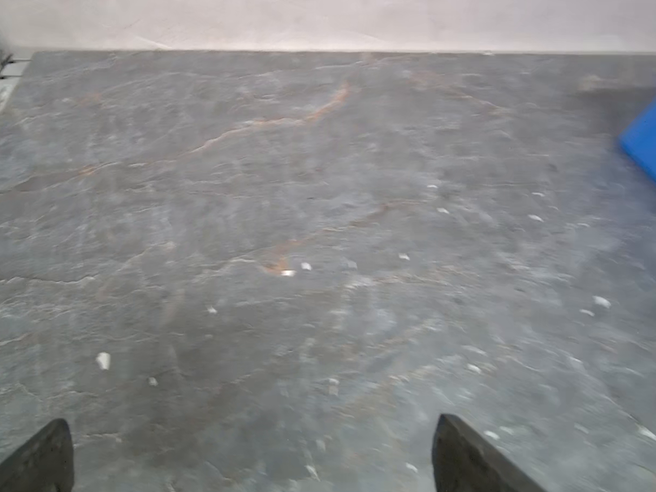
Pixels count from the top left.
The point at (x=391, y=285) is less than 25 in from camera, true? Yes or no?
=> Yes
how far the point at (x=250, y=357) from the point at (x=391, y=285)
I need it in inches.
=> 4.3
Of the point at (x=530, y=416) and the point at (x=262, y=191), which lies nearer to the camera?
=> point at (x=530, y=416)
From where this photo was taken, how far away is the point at (x=342, y=343) (inches)?
=> 9.4
Give me the depth of the point at (x=430, y=377). I need it in inches.
=> 9.4
Judging from the image, how far is the point at (x=530, y=416) from the point at (x=70, y=406) (inches)?
=> 10.4
From the camera, how far is the point at (x=250, y=357) (inches)?
=> 8.7
